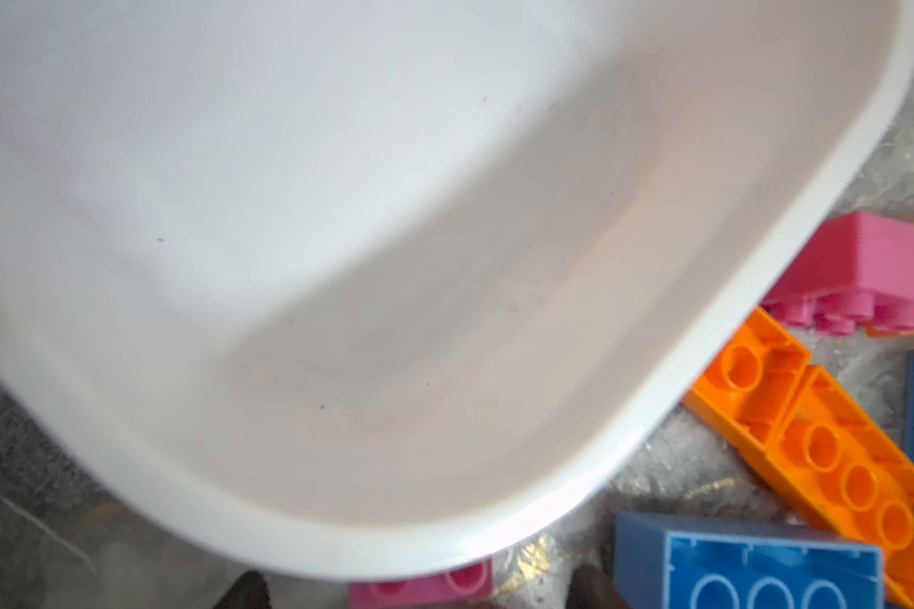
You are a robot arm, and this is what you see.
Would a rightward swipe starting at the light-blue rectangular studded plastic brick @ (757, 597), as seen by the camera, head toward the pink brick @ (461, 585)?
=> No
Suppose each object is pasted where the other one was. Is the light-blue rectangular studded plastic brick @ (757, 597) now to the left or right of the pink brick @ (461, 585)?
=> Left
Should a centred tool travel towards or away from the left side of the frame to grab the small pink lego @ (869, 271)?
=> Away from
